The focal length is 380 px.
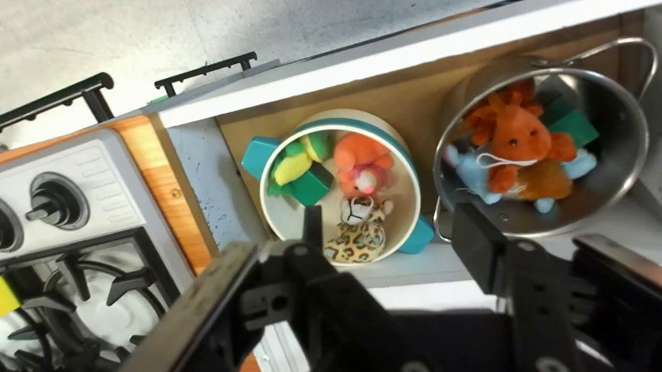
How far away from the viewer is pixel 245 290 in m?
0.107

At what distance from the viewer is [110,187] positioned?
273mm

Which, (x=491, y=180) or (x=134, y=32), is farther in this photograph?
(x=134, y=32)

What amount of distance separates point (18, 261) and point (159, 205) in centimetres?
13.6

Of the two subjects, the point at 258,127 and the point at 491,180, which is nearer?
the point at 491,180

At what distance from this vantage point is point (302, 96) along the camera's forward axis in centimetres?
32.4

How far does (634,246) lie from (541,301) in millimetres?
229

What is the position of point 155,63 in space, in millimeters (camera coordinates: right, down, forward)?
(-391, -276, 852)

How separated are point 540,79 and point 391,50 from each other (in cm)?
12.3

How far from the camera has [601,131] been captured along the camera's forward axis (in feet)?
0.895

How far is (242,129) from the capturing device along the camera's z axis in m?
0.343

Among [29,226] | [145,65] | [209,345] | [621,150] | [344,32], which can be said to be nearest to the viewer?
[209,345]

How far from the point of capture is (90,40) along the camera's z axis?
859mm

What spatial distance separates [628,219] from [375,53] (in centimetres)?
22.2

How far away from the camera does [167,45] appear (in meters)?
0.830

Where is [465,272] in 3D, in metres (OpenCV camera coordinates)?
(0.099, 0.063, 0.278)

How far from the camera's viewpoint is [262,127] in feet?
1.118
